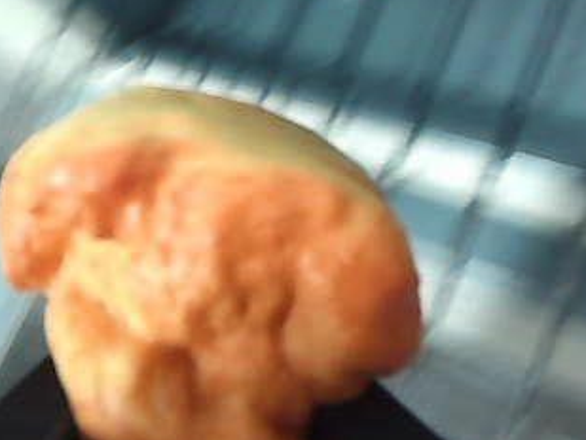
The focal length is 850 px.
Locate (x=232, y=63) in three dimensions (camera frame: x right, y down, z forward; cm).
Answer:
(-2.2, -5.8, 31.6)

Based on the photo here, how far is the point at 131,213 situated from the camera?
88 millimetres

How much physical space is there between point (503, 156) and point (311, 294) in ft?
0.598

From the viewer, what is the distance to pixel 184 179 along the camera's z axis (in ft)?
0.290

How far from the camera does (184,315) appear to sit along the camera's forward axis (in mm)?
84

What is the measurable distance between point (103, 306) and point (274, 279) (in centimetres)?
1.8

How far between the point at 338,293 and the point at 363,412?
1.5 centimetres

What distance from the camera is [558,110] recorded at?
261mm

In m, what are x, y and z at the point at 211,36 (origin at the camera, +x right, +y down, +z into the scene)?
(-0.031, -0.071, 0.324)

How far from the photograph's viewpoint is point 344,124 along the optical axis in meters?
0.275

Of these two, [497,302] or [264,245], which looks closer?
[264,245]

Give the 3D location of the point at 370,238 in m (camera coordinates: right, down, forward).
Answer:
(0.008, 0.002, 0.089)

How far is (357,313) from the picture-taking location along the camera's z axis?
0.283 feet

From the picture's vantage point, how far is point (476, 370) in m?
0.271

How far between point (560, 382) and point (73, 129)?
0.662ft

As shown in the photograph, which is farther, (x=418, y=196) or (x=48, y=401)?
(x=418, y=196)

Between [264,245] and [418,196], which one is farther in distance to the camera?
[418,196]

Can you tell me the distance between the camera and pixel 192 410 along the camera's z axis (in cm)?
8.6

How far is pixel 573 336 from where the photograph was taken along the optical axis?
0.861 ft

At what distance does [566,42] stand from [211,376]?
0.706 ft

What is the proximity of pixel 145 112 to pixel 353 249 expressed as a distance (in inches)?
1.17
